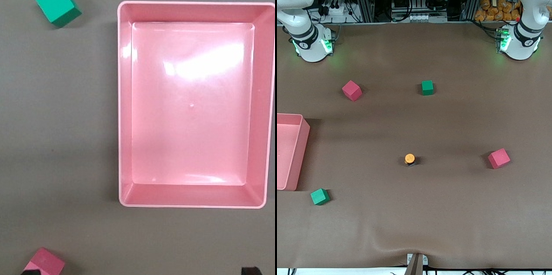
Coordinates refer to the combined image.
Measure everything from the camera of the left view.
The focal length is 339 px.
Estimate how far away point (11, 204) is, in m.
0.665
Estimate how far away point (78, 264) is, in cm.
68.7
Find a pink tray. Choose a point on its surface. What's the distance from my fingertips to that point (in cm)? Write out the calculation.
Where the fingertips would meet: pixel (142, 272), depth: about 16.4 cm
Pink tray: pixel (194, 201), depth: about 57.2 cm
Ahead = object depth - fingertip depth = 57.2 - 16.4 = 40.8 cm
Right of the fingertips: about 6.1 cm
Down from the fingertips: about 2.7 cm
Distance = sqrt(ahead^2 + right^2 + down^2) = sqrt(40.8^2 + 6.1^2 + 2.7^2) = 41.3 cm
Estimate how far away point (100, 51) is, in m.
0.608
